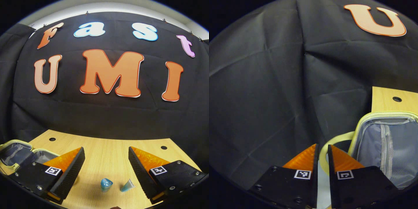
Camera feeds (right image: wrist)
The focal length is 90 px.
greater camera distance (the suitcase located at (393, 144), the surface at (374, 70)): the surface at (374, 70)
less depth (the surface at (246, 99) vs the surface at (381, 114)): the surface at (381, 114)
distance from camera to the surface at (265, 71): 35 centimetres
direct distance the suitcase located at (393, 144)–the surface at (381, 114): 11 centimetres
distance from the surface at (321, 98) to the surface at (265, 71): 38 centimetres
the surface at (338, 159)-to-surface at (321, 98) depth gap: 51 centimetres
